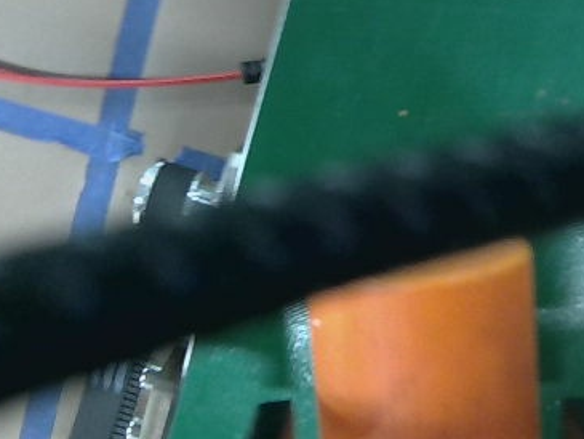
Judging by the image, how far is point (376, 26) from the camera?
6.23 inches

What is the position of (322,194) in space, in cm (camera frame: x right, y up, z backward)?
(0.7, 0.6, -16.6)

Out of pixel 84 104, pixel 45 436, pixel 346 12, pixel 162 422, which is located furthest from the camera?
pixel 45 436

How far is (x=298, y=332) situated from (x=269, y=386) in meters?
0.016

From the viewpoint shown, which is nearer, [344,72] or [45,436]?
[344,72]

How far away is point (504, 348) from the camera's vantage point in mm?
142

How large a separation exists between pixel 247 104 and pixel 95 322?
10.5cm

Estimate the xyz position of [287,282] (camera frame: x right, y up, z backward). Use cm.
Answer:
(-0.1, -1.4, -16.4)

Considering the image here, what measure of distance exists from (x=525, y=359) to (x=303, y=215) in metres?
0.056

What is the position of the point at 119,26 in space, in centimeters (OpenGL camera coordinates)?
(-5.4, 6.1, -23.7)

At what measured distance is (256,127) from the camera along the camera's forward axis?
166 mm

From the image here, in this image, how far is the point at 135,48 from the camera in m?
0.238

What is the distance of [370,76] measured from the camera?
0.161 m

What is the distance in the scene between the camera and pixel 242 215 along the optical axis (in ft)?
0.552

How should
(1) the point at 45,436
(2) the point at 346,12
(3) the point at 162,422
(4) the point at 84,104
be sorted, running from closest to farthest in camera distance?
(2) the point at 346,12 → (3) the point at 162,422 → (4) the point at 84,104 → (1) the point at 45,436

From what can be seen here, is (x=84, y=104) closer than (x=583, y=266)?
No

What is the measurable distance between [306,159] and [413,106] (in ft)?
0.088

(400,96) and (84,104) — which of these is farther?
(84,104)

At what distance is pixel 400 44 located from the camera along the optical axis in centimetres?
15.9

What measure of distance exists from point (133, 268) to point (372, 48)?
0.069 metres

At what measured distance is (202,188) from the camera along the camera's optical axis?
0.674 ft

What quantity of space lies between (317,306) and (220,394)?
0.142 feet

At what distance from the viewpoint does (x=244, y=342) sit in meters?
0.178
